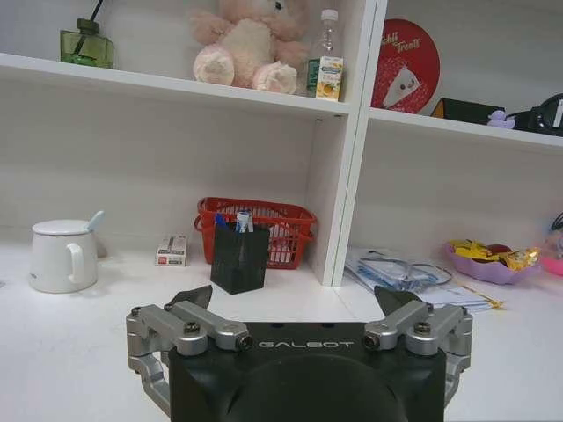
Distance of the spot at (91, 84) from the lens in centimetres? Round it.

63 centimeters

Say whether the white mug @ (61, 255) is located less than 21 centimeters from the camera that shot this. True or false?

false

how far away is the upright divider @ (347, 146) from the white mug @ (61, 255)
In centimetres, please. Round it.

50 centimeters

